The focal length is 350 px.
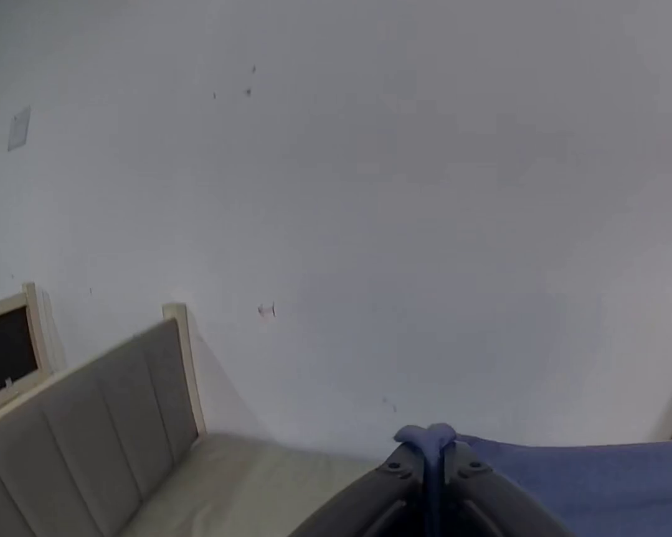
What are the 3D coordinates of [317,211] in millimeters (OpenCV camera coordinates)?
(-47, -133, 838)

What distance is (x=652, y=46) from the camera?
21.00 inches

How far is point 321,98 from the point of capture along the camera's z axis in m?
0.791

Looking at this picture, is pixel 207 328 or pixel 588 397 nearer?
pixel 588 397

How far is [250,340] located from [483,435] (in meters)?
0.685

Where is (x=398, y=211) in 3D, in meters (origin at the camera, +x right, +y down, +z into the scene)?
(0.139, -0.131, 0.787)

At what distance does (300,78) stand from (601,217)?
79.8 cm

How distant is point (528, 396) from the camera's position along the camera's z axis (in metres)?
0.773

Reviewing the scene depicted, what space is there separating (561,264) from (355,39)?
0.735m

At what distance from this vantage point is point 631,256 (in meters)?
0.647

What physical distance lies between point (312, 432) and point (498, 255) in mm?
699

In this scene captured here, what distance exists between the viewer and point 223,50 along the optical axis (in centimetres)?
83.8

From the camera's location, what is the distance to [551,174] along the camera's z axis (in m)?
0.678

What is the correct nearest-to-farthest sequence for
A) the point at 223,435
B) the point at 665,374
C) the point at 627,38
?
1. the point at 627,38
2. the point at 665,374
3. the point at 223,435

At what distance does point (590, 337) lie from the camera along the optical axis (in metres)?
0.708

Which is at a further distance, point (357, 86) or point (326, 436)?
point (326, 436)

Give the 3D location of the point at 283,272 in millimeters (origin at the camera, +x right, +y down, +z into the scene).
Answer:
(-133, 10, 887)

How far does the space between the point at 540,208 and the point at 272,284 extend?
67.1 centimetres

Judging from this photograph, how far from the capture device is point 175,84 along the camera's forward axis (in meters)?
0.890

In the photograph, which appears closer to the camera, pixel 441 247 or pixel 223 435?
pixel 441 247

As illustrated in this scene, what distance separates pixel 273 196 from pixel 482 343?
0.623 metres

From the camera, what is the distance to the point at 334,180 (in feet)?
2.675

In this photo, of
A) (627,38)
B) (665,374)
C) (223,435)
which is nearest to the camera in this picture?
(627,38)
